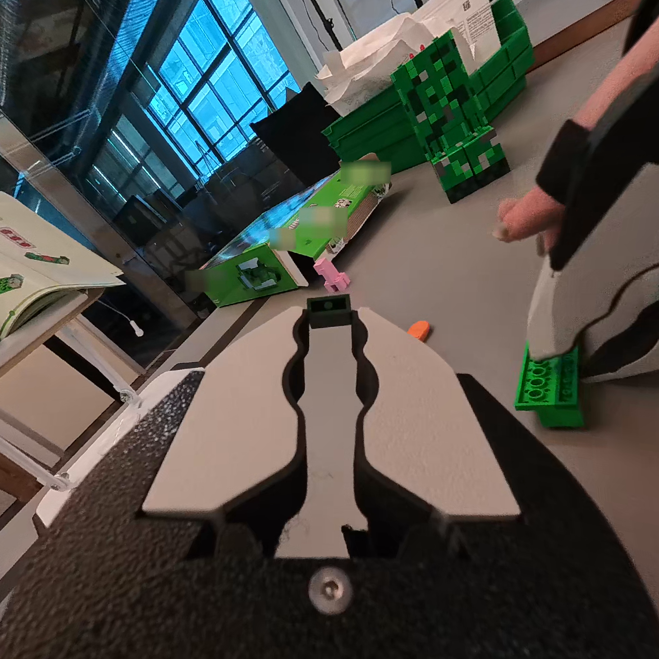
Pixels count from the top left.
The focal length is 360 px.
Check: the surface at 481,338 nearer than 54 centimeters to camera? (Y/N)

Y.

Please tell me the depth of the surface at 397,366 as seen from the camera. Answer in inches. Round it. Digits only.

4

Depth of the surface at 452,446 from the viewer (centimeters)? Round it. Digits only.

7

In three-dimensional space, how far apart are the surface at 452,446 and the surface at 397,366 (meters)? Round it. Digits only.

0.03

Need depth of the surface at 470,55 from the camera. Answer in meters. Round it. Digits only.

0.53

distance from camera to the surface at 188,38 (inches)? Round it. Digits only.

169

